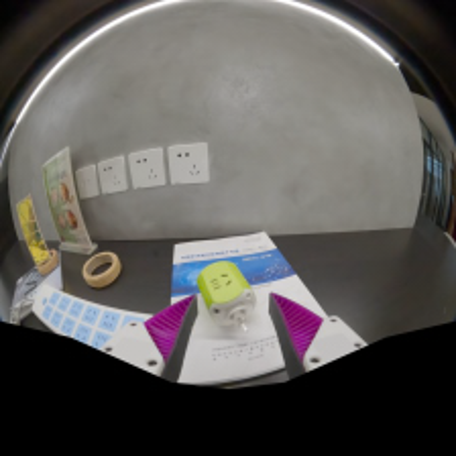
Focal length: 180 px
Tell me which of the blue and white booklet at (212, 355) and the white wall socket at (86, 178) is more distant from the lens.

the white wall socket

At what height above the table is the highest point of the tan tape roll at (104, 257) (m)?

0.026 metres

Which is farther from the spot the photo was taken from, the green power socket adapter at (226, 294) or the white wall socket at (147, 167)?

the white wall socket

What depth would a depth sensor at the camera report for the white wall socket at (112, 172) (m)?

0.356 metres

